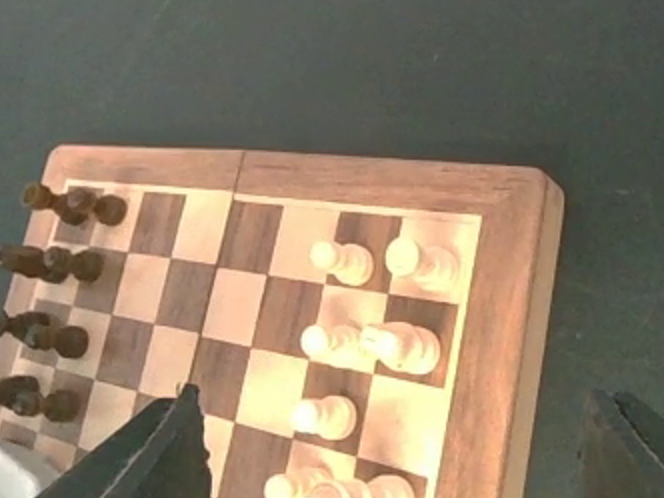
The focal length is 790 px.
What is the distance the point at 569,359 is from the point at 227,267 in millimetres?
150

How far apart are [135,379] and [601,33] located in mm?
252

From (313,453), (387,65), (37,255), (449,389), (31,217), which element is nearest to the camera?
(449,389)

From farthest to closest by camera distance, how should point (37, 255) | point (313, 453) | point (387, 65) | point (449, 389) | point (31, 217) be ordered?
point (31, 217)
point (37, 255)
point (387, 65)
point (313, 453)
point (449, 389)

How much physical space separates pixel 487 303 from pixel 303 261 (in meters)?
0.083

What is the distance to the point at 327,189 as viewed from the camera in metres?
0.330

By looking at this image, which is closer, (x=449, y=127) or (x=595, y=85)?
(x=595, y=85)

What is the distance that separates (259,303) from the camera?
33.7 cm

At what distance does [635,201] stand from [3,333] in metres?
0.297

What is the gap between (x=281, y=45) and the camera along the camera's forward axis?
39.7cm

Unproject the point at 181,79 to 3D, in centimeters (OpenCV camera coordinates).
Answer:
(-8.4, -9.5, 43.3)

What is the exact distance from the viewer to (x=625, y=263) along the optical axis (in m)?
0.282

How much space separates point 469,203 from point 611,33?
0.302 ft

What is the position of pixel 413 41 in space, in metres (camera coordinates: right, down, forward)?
(0.037, -0.096, 0.354)

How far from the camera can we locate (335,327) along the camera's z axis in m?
0.298

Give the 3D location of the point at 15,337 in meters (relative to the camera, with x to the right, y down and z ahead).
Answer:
(-0.156, 0.043, 0.399)

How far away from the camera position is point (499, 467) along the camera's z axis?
268 millimetres

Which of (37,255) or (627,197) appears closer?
(627,197)

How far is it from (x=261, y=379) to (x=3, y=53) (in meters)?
0.345

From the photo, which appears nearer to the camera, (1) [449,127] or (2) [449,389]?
(2) [449,389]

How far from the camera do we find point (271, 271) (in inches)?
13.27

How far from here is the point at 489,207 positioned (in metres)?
0.289

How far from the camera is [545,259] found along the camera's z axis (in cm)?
28.4
